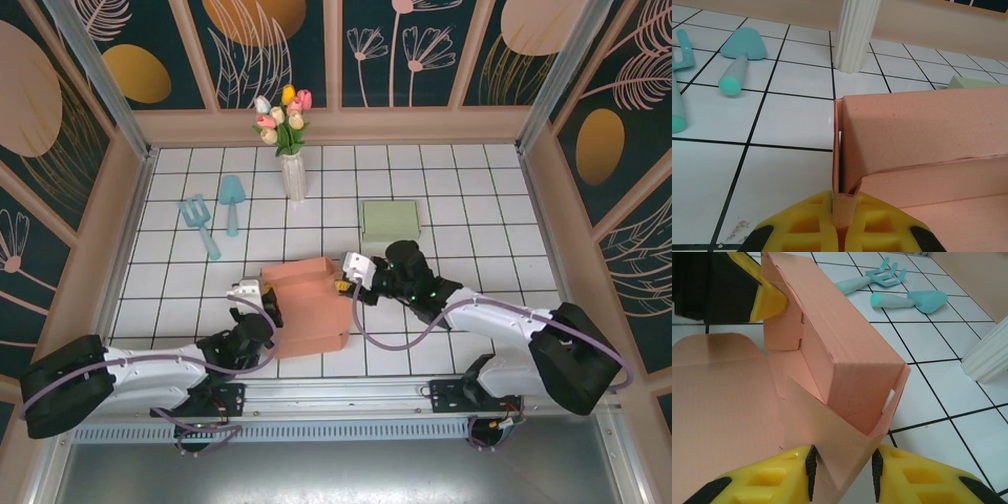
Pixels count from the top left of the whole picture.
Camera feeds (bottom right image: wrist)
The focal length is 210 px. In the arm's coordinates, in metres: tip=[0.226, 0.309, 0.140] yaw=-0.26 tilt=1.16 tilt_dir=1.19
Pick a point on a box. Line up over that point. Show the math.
Box: pixel (845, 378)
Going straight down, the gripper lands at: (844, 456)
Offset right in the picture: about -0.006 m
Offset up in the picture: about 0.025 m
Picture right, in the arm's axes = (cos(yaw), sin(yaw)) = (cos(-0.26), sin(-0.26)) = (0.966, -0.257)
Picture up, in the arm's axes = (-sin(yaw), cos(yaw)) = (0.257, 0.966)
Move = offset right * picture right + offset up * picture up = -0.006 * (0.966, -0.257) + 0.025 * (0.257, 0.966) = (0.001, 0.026) m
New position = tip + move = (0.226, 0.309) + (0.001, 0.026) = (0.227, 0.335) m
Distance to move = sqrt(0.001^2 + 0.026^2) = 0.026 m
Lined up before the move (within 0.02 m)? 0.026 >= 0.02, so no
